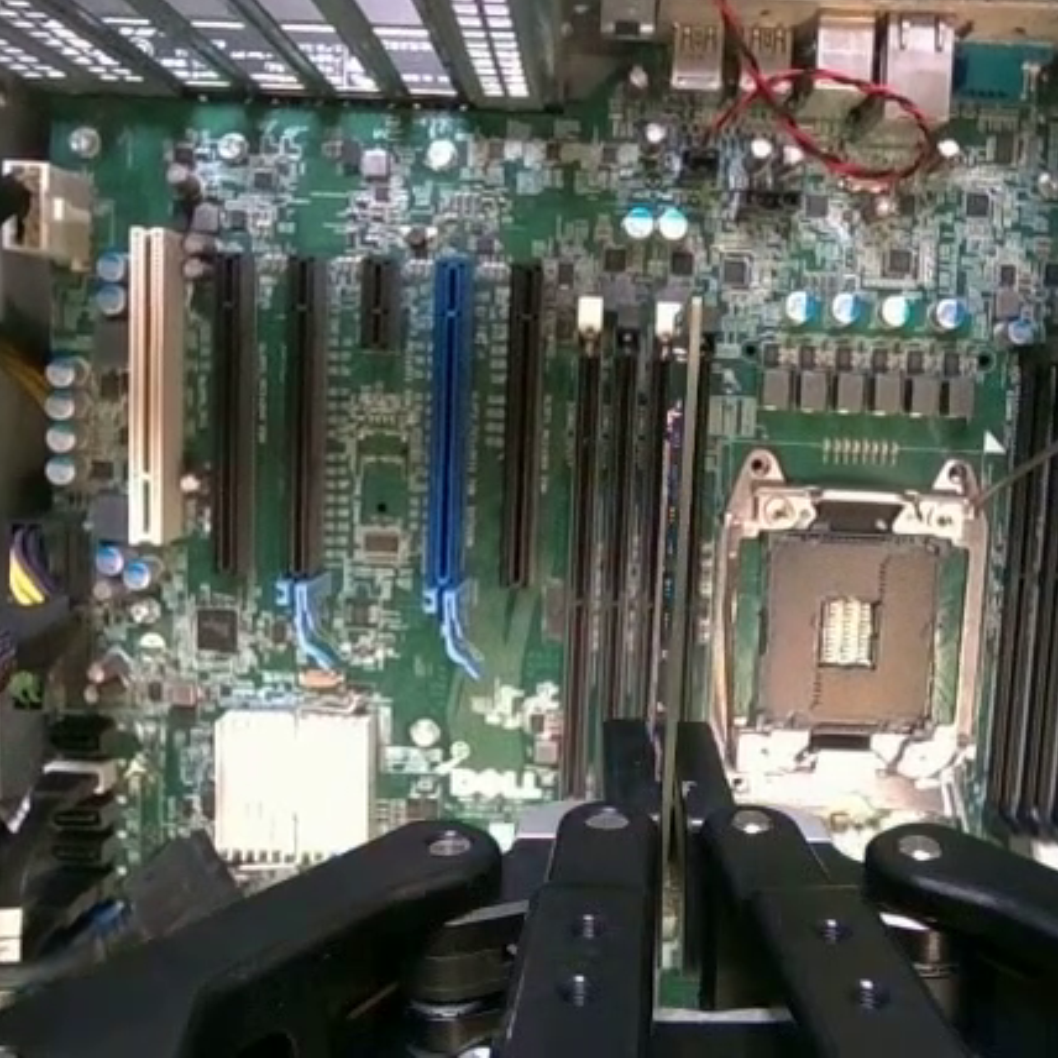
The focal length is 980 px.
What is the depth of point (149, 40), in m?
0.228
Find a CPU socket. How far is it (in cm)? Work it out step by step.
Location: (859, 611)
Endpoints: (709, 642), (978, 658)
Apparent span = sqrt((978 - 709)^2 + (658 - 642)^2) = 269 px
Real span ≈ 7.8 cm
Distance = focal length * real span / apparent span = 980 * 7.8 / 269 = 28.4 cm
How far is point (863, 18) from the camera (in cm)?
23.9
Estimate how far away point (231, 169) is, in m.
0.272
